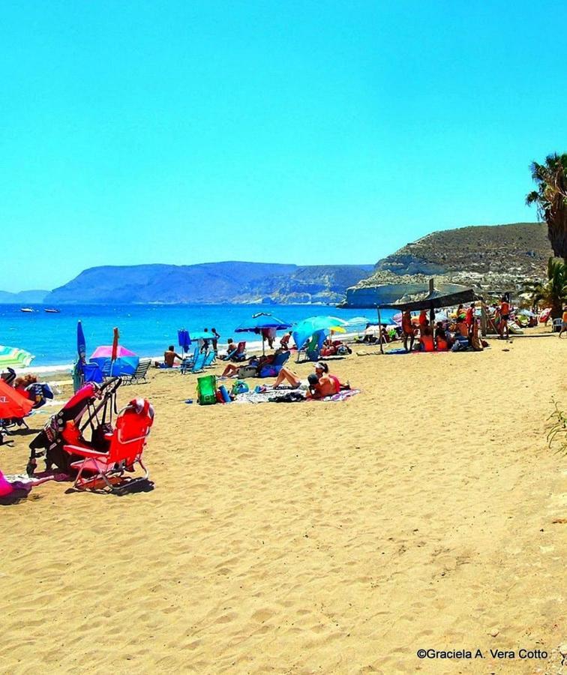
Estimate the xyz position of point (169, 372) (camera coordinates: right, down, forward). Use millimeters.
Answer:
(-3845, 1180, 20531)

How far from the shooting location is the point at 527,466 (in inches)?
225

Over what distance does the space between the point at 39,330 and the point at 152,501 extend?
2466 inches

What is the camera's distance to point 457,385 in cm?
1116

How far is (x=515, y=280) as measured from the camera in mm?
57562

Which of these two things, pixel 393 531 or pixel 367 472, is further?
pixel 367 472

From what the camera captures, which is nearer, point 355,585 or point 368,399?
point 355,585

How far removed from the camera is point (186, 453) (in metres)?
7.43

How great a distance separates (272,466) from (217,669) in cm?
369

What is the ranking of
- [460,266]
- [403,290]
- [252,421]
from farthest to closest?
[460,266] → [403,290] → [252,421]

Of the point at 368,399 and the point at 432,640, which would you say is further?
the point at 368,399

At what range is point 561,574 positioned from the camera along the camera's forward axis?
333 centimetres

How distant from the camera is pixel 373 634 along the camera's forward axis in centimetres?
311

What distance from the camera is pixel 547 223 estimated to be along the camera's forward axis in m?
32.5

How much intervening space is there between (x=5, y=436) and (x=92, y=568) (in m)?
5.83

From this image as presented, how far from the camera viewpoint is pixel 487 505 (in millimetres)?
4824

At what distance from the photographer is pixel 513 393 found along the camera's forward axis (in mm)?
9836

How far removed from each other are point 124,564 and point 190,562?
0.47 meters

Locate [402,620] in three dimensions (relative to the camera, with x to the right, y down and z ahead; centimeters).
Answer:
(63, 150, 321)

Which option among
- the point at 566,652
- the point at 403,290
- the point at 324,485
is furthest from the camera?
the point at 403,290

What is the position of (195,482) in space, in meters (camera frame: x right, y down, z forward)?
(-0.89, 1.47, 6.16)

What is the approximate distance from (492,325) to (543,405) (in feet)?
46.1

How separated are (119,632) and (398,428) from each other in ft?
17.2
